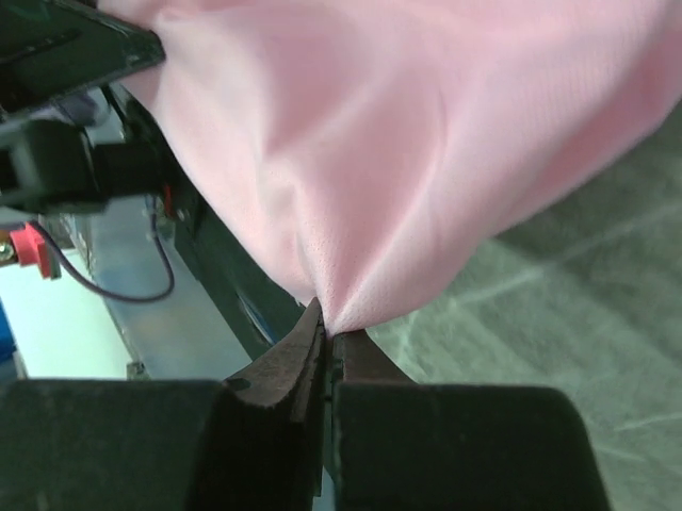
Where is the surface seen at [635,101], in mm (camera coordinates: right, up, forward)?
(95, 51, 138)

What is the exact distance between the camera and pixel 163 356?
0.676 m

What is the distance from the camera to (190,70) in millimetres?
195

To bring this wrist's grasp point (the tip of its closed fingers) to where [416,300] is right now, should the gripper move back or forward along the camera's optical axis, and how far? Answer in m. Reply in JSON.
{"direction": "back", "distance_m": 0.022}

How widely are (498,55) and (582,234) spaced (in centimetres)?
8.1

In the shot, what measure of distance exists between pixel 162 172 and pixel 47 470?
0.478 metres

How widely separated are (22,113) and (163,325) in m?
0.490

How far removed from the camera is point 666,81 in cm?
13.8

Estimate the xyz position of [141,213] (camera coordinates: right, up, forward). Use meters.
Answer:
(-0.297, 0.057, 0.593)

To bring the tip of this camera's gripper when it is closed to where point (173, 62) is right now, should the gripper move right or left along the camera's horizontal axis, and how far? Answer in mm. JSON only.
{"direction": "left", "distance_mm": 80}

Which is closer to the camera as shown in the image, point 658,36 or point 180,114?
point 658,36

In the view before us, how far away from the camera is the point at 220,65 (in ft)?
0.604

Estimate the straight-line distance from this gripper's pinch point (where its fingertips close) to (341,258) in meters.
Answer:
0.027

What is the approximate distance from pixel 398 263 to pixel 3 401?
0.102 m

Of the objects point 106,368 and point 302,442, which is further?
point 106,368

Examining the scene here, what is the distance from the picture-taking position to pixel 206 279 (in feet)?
1.523

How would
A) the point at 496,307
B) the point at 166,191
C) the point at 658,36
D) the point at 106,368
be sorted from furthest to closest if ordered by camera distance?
1. the point at 106,368
2. the point at 166,191
3. the point at 496,307
4. the point at 658,36

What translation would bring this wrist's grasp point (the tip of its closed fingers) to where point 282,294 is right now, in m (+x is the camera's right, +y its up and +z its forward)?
(-0.052, -0.017, 0.212)

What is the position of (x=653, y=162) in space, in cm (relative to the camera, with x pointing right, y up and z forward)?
(11.2, 3.4, 15.2)

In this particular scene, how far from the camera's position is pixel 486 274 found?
214 mm

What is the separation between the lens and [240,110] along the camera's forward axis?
0.179 metres

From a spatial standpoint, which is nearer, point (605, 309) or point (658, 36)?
point (658, 36)

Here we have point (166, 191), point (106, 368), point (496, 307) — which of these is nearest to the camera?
point (496, 307)

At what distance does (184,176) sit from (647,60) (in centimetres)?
40.9

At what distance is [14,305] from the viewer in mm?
2397

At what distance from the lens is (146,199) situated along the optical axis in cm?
54.8
